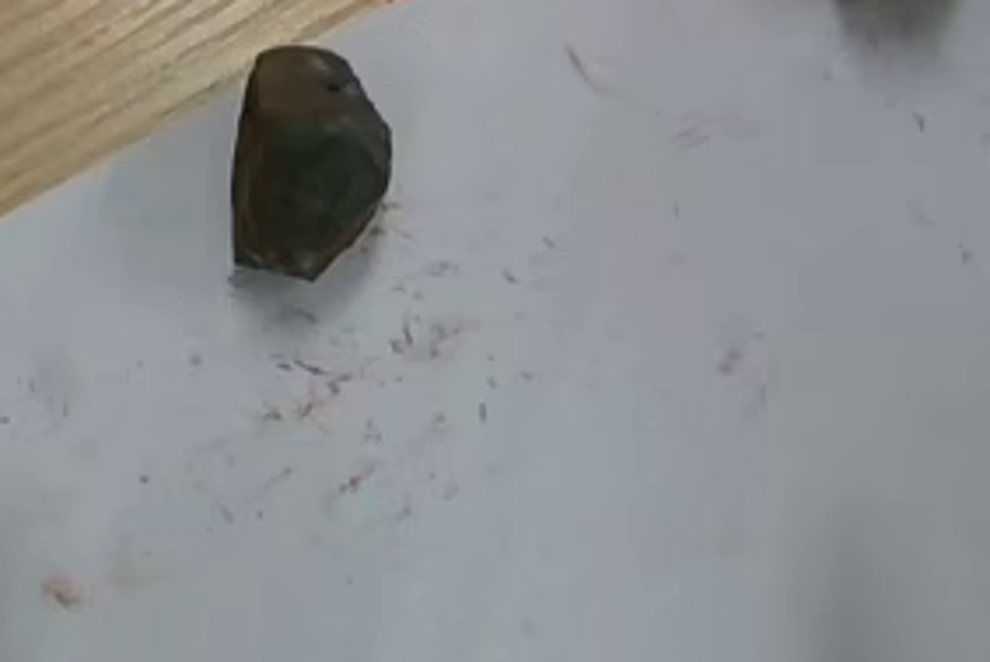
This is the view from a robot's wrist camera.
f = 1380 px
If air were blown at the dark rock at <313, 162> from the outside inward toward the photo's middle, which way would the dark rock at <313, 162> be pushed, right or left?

right

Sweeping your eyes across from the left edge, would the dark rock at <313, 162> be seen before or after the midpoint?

before

